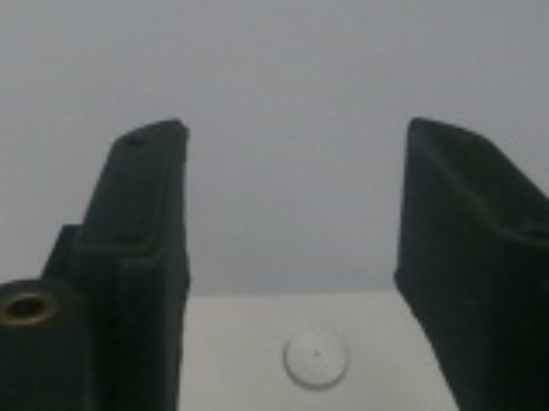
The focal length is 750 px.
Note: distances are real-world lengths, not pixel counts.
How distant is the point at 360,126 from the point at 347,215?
0.121 feet

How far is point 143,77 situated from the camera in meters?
0.262

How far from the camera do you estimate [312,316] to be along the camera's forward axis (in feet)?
0.611

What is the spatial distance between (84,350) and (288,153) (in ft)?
0.629

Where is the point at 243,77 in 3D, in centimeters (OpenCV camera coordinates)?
(-1.1, -4.6, 26.7)

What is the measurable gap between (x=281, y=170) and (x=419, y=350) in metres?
0.084

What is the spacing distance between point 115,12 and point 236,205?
97 mm

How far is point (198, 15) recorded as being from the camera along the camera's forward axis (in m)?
0.281

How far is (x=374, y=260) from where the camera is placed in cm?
23.3

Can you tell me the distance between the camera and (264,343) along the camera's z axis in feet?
0.594

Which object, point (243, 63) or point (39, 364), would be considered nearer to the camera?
point (39, 364)

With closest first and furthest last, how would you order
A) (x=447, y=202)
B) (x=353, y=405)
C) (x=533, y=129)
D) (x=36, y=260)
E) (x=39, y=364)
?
(x=39, y=364)
(x=447, y=202)
(x=353, y=405)
(x=36, y=260)
(x=533, y=129)

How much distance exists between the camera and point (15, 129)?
24.4 cm

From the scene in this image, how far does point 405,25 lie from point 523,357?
227 mm

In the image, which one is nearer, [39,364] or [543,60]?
[39,364]

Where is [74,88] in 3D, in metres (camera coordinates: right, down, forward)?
(-0.070, -0.041, 0.257)

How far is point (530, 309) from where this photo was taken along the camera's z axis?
78 mm

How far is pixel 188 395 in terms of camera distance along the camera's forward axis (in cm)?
17.2

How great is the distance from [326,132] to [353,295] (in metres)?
0.082

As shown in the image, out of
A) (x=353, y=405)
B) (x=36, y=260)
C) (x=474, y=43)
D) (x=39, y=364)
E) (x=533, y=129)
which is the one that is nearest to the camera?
(x=39, y=364)

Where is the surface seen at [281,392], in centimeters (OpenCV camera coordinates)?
(0.1, 4.2, 17.5)

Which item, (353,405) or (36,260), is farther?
(36,260)

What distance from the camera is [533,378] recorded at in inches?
3.22
